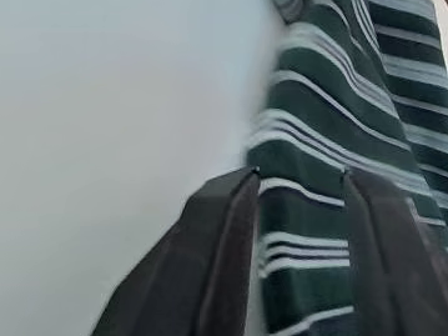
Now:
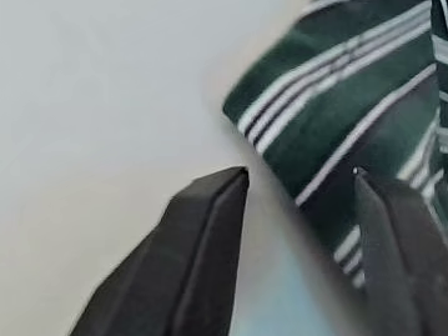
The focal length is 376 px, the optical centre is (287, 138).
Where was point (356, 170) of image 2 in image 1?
moved
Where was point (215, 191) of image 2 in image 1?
on the gripper
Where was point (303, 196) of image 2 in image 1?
moved
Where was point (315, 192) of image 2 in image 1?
moved
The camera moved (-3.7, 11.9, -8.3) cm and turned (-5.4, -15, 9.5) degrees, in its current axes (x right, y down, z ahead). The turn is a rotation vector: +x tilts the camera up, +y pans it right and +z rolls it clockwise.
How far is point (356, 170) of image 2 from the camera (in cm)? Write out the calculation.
Match in image 1: it moved, so can't triangulate
Depth ≈ 11.2 cm
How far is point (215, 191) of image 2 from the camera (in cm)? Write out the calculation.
Match in image 1: it moves with the camera, so can't triangulate
Depth ≈ 7.7 cm
